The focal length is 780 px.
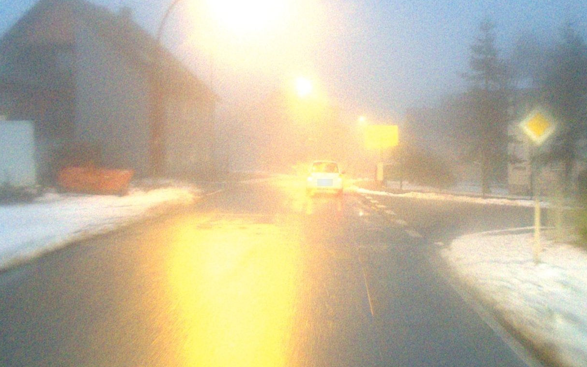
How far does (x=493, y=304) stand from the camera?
840cm

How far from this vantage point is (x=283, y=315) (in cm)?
765

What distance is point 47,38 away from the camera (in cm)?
4853

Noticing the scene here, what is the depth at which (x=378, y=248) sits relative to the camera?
67.8 metres

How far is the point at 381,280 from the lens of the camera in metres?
9.72

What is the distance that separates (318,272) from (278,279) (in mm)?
578

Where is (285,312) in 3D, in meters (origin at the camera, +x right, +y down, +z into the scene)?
(-0.08, 1.23, 7.88)

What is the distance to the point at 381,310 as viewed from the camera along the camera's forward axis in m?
7.83

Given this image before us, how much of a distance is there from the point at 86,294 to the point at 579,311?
523 cm

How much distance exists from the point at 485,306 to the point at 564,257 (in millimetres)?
2775

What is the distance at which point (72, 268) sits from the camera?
1068cm

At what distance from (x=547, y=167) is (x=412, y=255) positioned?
31221mm

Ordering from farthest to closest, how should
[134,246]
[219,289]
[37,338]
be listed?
[134,246] > [219,289] > [37,338]

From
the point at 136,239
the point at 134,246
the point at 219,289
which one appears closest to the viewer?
the point at 219,289

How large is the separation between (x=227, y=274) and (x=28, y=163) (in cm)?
1591

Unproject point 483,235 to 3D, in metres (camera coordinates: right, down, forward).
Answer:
(3.88, 1.01, 15.82)

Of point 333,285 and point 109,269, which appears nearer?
point 333,285

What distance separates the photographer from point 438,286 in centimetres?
943

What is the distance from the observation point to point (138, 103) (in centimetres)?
4771

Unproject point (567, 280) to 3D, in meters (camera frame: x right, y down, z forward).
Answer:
(3.37, 1.14, 9.45)

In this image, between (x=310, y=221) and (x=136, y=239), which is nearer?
(x=136, y=239)

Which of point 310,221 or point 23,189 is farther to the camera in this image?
point 23,189

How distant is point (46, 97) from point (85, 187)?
83.2ft
